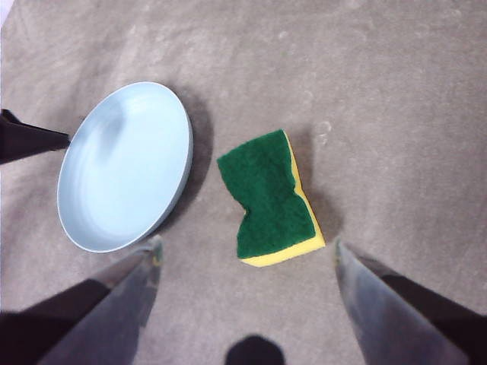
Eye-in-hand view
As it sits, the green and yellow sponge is 3.7cm tall.
